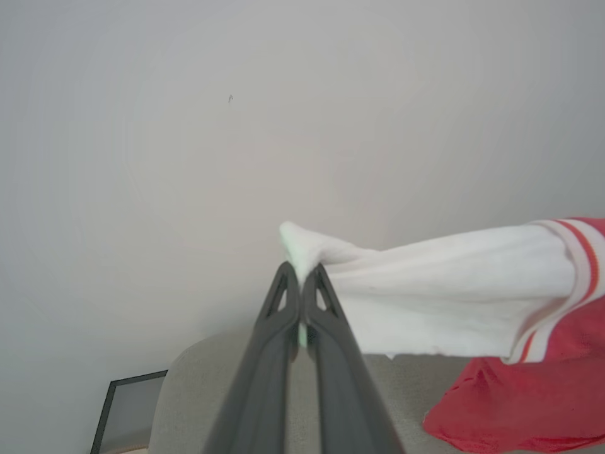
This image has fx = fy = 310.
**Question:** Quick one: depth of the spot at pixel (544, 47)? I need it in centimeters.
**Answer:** It's about 36 centimeters away.

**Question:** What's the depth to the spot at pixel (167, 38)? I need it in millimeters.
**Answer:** It's 315 millimeters away.

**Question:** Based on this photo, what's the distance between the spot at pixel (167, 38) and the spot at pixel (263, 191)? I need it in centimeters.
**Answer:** Looks like 22 centimeters.

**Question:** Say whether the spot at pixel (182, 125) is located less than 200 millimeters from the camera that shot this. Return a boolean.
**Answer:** False

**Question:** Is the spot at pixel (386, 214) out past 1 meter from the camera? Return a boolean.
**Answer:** False

